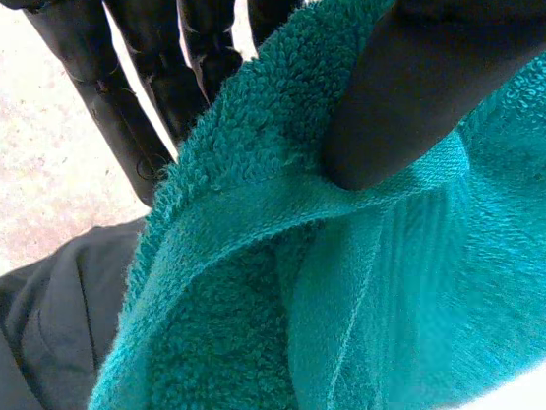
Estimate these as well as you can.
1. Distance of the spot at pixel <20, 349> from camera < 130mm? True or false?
False.
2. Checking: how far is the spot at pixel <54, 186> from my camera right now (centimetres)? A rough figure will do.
60cm.
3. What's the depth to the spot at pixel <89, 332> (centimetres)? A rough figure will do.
26cm.
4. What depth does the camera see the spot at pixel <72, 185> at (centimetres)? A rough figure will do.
61cm.
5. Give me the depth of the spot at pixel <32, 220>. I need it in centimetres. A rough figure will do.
60cm.
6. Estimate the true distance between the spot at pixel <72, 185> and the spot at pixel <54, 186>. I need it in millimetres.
26mm.
